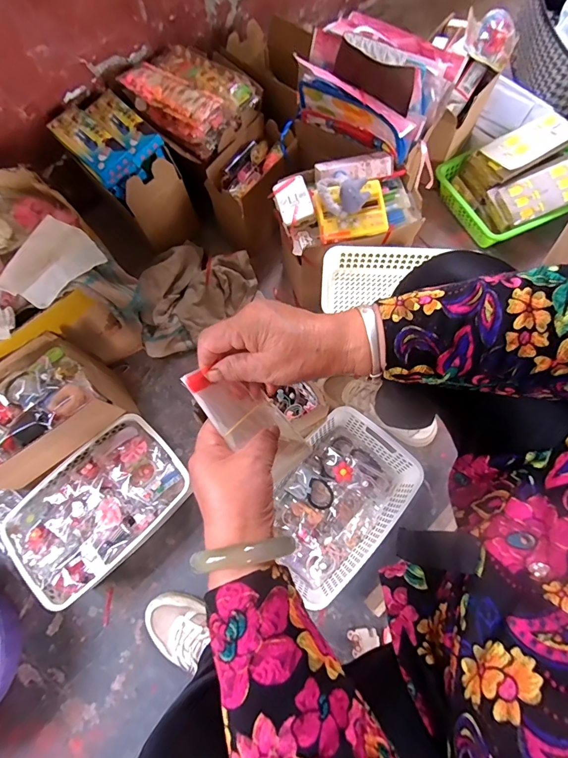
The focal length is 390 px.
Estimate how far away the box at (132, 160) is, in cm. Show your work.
Edges: (73, 103), (193, 239)
Actual size: about 38.7 cm
Size in pixels = sqrt((193 - 73)^2 + (239 - 103)^2) = 181 px
Distance from the camera = focal length * actual size / size in pixels = 390 * 38.7 / 181 = 83.4 cm
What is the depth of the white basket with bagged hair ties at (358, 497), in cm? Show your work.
Edges: (412, 455), (303, 602)
Actual size: about 32.4 cm
Size in pixels = sqrt((412 - 303)^2 + (602 - 455)^2) = 183 px
Distance from the camera = focal length * actual size / size in pixels = 390 * 32.4 / 183 = 69.0 cm
